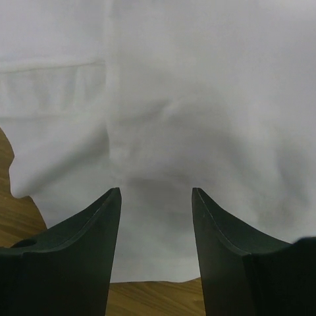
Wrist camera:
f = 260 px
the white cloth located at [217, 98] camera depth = 0.14 m
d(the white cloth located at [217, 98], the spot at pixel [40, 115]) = 0.11 m
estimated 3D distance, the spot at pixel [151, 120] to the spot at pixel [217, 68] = 0.05 m
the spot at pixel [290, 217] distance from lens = 0.16 m
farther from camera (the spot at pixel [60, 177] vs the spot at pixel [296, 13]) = the spot at pixel [60, 177]
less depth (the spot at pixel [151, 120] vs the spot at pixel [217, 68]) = the spot at pixel [217, 68]
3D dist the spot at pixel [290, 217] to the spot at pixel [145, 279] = 0.13 m
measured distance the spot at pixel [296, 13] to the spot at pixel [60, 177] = 0.17 m
